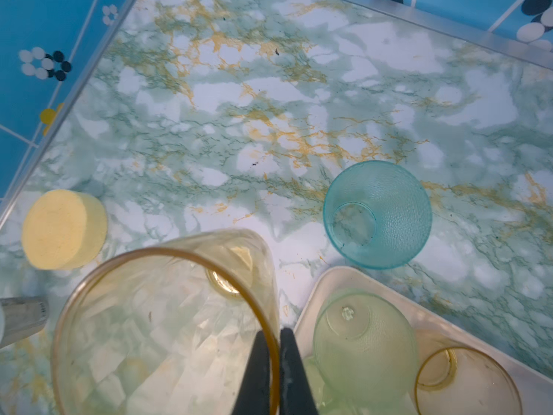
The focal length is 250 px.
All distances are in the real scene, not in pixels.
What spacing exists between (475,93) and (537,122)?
0.233ft

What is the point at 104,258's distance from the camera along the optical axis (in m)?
0.35

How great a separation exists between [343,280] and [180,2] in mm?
465

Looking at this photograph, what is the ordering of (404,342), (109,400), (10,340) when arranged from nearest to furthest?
1. (109,400)
2. (404,342)
3. (10,340)

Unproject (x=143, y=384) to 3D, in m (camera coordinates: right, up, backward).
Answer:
(-0.062, -0.077, -0.118)

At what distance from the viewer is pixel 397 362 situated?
19.2 centimetres

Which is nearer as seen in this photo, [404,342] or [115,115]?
[404,342]

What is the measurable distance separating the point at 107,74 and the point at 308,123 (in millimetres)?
341

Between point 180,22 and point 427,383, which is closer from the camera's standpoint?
point 427,383

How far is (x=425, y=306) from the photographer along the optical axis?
28.6 centimetres

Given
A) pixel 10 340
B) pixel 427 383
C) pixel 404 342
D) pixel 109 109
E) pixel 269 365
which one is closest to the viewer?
pixel 269 365

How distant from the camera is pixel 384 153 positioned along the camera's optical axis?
0.32 metres

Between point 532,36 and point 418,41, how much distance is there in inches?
5.40

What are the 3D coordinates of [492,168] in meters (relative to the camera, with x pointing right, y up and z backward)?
(0.247, 0.042, -0.294)

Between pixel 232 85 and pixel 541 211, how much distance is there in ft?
1.31

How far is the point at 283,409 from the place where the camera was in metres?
0.06

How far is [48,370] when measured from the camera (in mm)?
341

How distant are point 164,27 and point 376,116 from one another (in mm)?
356

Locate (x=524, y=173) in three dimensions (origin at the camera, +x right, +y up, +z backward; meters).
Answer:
(0.278, 0.036, -0.289)

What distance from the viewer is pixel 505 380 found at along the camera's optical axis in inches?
7.82

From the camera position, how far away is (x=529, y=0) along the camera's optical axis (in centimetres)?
28.9

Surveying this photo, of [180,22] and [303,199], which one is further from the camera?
[180,22]

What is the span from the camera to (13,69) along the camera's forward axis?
0.38m
